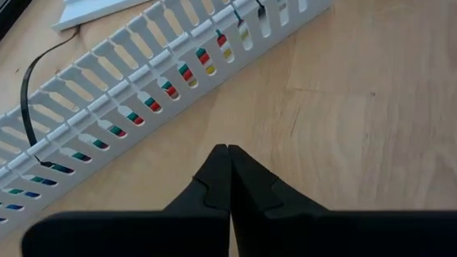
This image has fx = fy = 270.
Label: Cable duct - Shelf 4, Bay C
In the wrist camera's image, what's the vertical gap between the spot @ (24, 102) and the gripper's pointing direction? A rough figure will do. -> 3 millimeters up.
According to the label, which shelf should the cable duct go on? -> The cable duct should go on shelf 4.
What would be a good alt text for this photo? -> A black gripper points towards a pale slotted plastic piece with colourful strips showing through it on a wooden surface.
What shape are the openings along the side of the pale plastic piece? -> They are elongated slots with rounded ends.
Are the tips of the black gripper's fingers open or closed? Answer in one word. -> Closed
